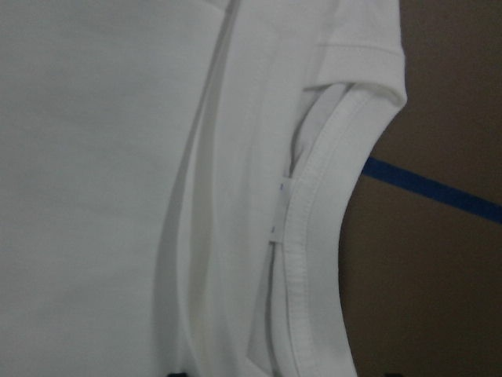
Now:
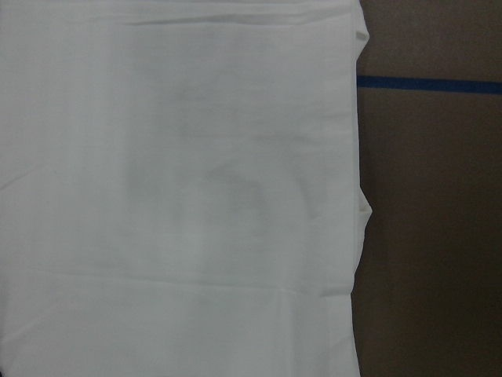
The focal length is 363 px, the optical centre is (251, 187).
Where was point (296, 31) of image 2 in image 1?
[305, 53]
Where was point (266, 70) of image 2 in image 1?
[240, 103]
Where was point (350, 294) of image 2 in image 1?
out of view
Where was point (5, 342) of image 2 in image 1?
out of view
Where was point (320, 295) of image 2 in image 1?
out of view
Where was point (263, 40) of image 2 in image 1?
[246, 47]
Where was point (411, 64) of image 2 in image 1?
[454, 163]
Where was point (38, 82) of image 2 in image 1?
out of view
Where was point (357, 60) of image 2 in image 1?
[386, 134]
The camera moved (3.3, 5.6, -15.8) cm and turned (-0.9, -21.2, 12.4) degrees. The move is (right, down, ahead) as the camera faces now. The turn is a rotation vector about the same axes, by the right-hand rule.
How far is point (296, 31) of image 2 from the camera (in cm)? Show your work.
Match in image 1: (305, 53)
Lens distortion: small
Without the rotation = (305, 53) rotated by (0.9, 21.2, -12.4) degrees = (420, 5)
Parallax in x = 420 - 296 = 124 px
Pixels from centre = 420 - 251 = 169 px
Depth = (focal length * move right - pixels from centre * move ahead) / parallax = (363 * 3.3 - 169 * (-15.8)) / 124 = (1197.9 - (-2670.2)) / 124 = 3868.1 / 124 = 31.2 cm
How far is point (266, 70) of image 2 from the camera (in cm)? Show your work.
Match in image 1: (240, 103)
Lens distortion: small
Without the rotation = (240, 103) rotated by (0.9, 21.2, -12.4) degrees = (358, 82)
Parallax in x = 358 - 266 = 92 px
Pixels from centre = 358 - 251 = 107 px
Depth = (focal length * move right - pixels from centre * move ahead) / parallax = (363 * 3.3 - 107 * (-15.8)) / 92 = (1197.9 - (-1690.6)) / 92 = 2888.5 / 92 = 31.4 cm
